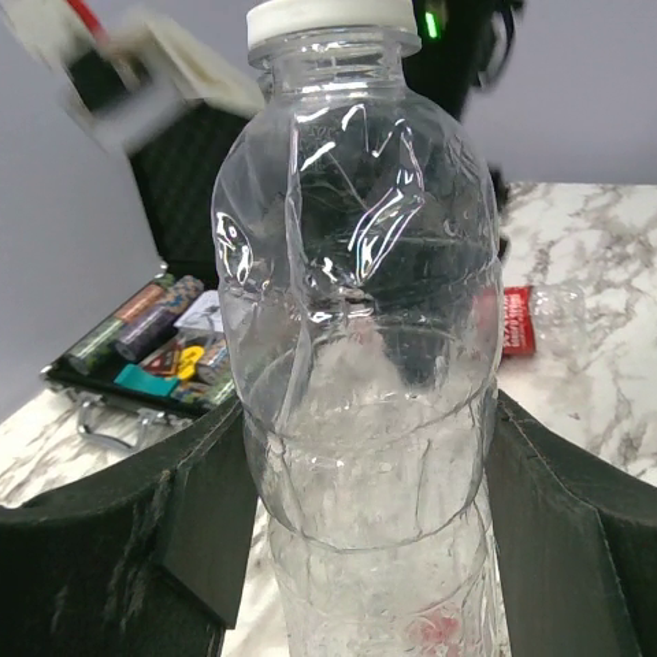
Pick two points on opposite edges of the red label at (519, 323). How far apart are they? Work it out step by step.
Actual size ≈ 6.1 cm
Endpoints: (519, 288), (519, 355)
Size in pixels = 355 − 288 = 67 px
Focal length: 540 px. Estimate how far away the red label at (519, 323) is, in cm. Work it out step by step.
Depth = focal length × actual size ÷ size in pixels = 540 × 6.1 ÷ 67 = 49.2 cm
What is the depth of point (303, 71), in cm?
9.2
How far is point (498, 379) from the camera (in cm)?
49.3
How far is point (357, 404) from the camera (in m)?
0.094
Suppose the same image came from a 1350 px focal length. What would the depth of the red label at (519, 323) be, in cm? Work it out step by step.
Depth = focal length × actual size ÷ size in pixels = 1350 × 6.1 ÷ 67 = 122.9 cm
